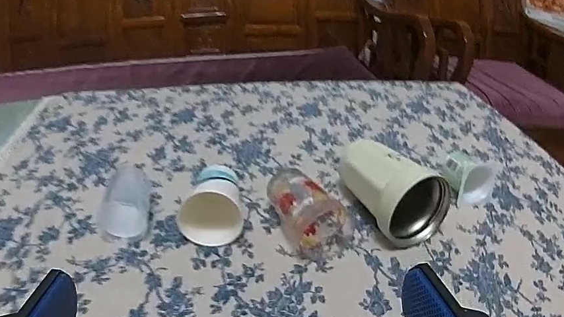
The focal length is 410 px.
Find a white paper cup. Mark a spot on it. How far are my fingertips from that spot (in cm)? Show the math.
Where the fingertips would meet: at (240, 262), depth ≈ 13.1 cm
White paper cup: at (209, 218), depth ≈ 43.1 cm
Ahead = object depth − fingertip depth = 43.1 − 13.1 = 30.0 cm
Right of the fingertips ≈ -3.4 cm
Down from the fingertips ≈ 3.2 cm
Total distance = √(ahead² + right² + down²) = √(30.0² + (-3.4)² + 3.2²) = 30.4 cm
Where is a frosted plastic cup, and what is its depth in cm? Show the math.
Location: (125, 203)
Edge pixels: (103, 199), (149, 204)
Size in the image = √((149 − 103)² + (204 − 199)²) = 46 px
True size ≈ 5.3 cm
Depth = focal length × true size / size in the image = 410 × 5.3 / 46 = 47.2 cm
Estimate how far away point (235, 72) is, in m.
1.264
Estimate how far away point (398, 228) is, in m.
0.441
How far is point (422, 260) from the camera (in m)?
0.408
